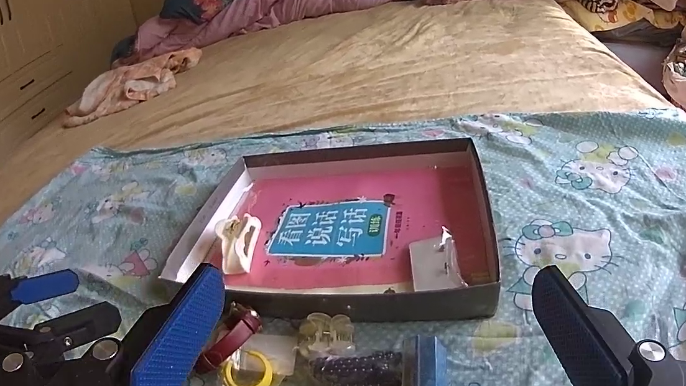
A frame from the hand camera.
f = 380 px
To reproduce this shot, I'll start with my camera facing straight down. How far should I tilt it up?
Around 55 degrees.
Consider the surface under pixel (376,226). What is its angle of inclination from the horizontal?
Around 2 degrees.
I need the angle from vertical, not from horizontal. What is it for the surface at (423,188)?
Around 90 degrees.
